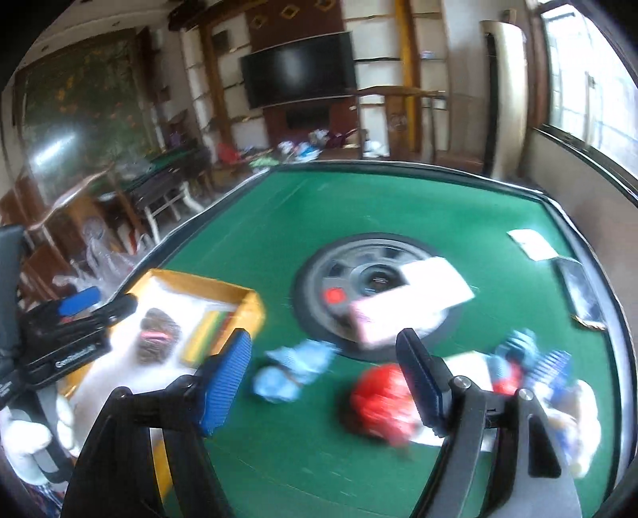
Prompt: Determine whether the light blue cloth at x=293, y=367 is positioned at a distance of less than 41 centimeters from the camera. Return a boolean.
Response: True

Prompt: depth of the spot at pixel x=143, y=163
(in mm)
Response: About 1377 millimeters from the camera.

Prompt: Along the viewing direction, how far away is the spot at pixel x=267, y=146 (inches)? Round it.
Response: Maybe 100 inches.

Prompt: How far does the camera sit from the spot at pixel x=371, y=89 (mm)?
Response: I'd say 882 millimeters.

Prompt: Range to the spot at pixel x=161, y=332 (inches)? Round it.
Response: Around 9 inches.

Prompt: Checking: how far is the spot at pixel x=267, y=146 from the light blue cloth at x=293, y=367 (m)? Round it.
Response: The distance is about 2.86 meters.

